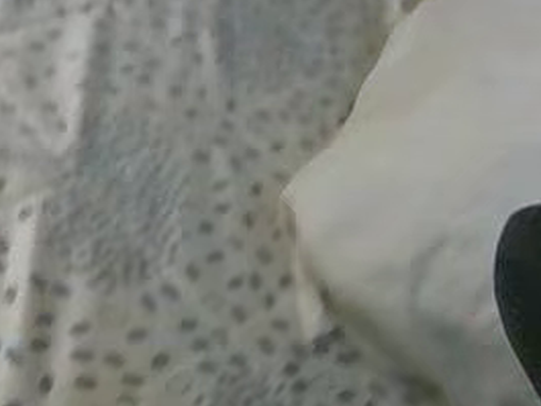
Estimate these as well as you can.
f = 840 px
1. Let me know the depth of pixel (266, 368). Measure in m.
0.340 metres.
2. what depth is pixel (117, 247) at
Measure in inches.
13.8 inches.
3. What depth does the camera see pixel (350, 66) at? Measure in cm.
49.8 centimetres.
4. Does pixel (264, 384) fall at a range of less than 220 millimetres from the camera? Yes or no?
No.
